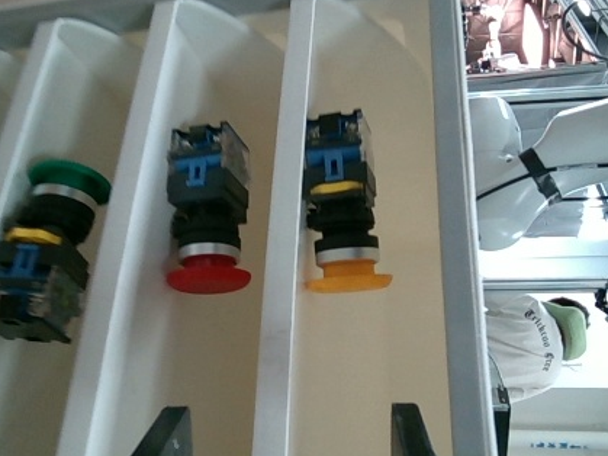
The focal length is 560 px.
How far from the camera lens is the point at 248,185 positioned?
281mm

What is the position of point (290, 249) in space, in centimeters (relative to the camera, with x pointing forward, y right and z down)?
(21.0, -0.5, 0.8)

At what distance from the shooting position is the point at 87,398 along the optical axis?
0.199 meters

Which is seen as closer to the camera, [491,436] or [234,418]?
[491,436]

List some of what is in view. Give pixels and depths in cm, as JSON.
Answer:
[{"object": "top drawer", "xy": [440, 228], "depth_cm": 19.1}, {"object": "button", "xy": [343, 214], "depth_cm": 23.2}]

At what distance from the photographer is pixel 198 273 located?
251 millimetres

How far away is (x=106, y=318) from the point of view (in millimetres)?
210

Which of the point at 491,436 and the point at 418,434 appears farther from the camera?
the point at 491,436

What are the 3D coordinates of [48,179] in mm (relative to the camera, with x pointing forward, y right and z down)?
(259, -116, -22)

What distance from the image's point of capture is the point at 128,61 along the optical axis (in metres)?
0.304

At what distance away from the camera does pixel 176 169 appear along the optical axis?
26.1 centimetres

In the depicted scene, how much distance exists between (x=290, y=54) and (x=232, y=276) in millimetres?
101

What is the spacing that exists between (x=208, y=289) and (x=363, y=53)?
0.137 meters

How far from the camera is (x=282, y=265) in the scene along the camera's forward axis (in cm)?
20.8

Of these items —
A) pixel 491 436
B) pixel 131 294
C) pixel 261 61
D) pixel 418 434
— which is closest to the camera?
pixel 418 434

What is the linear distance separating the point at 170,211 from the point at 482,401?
6.28 inches

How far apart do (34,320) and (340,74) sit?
17.7 centimetres

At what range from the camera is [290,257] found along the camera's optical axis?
0.208 metres
